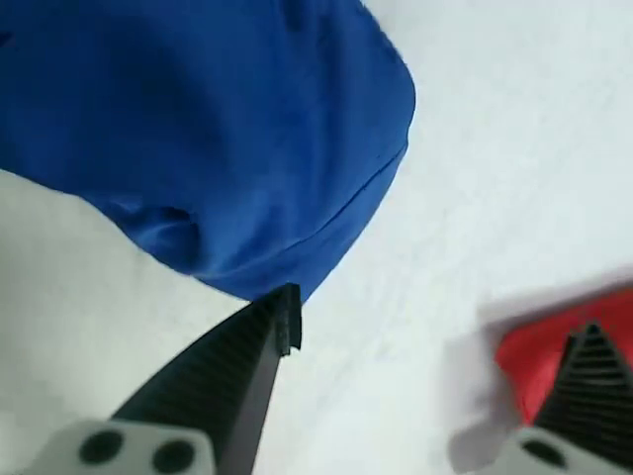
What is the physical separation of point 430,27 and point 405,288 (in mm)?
127

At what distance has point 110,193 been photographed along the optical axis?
7.75 inches

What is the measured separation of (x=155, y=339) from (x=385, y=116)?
0.536 ft

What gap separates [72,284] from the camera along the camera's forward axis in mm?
224

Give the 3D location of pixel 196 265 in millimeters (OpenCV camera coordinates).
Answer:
(-60, 13, 206)

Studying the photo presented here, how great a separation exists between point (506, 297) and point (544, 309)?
0.023 metres

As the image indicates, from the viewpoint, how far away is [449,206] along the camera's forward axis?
0.740 ft

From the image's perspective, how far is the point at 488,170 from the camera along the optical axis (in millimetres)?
221

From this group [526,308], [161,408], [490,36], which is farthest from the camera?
[526,308]

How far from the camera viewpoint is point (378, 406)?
0.850 ft

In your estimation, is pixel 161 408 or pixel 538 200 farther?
pixel 538 200

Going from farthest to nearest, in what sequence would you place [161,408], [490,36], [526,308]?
[526,308]
[490,36]
[161,408]

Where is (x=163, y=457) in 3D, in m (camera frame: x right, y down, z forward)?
(-0.026, 0.035, 0.071)

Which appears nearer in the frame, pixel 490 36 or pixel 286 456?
pixel 490 36

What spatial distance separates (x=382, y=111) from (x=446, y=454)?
8.22 inches

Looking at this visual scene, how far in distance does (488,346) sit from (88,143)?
0.227 metres

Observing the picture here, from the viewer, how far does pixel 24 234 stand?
21.5 centimetres

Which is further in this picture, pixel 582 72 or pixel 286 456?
pixel 286 456

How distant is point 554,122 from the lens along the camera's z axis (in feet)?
0.709

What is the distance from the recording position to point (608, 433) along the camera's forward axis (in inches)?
3.05

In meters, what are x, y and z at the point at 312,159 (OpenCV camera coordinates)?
(-0.006, -0.035, 0.198)

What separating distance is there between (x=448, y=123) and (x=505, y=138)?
0.030 m

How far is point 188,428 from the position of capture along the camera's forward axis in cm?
8.0
